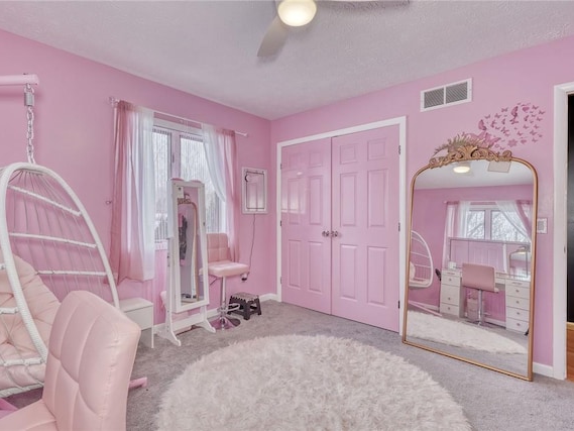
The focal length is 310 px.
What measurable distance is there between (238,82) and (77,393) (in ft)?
9.35

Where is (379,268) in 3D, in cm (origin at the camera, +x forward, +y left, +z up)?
(338, -100, -58)

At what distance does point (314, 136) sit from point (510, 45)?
202 centimetres

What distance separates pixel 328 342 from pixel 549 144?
94.6 inches

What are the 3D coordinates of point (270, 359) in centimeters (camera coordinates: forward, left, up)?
(249, 14, -117)

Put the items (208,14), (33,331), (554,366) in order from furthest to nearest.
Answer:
(554,366) > (208,14) > (33,331)

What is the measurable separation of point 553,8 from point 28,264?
3922mm

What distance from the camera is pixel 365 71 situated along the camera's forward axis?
288cm

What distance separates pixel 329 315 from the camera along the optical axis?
375cm

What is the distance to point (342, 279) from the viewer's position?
3.68m

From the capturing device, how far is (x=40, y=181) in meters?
2.37

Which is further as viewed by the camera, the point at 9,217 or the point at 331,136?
the point at 331,136

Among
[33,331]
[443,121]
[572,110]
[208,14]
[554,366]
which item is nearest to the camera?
[33,331]

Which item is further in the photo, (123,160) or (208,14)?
(123,160)

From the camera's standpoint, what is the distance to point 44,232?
92.8 inches

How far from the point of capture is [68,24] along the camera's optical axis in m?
2.10

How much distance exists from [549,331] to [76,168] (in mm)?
4005

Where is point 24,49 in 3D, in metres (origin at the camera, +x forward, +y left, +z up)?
(2.23, 1.99, 1.26)

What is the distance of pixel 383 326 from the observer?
3349 mm

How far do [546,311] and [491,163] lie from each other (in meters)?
1.23

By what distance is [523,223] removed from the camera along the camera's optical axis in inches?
99.2

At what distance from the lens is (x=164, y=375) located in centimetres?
226
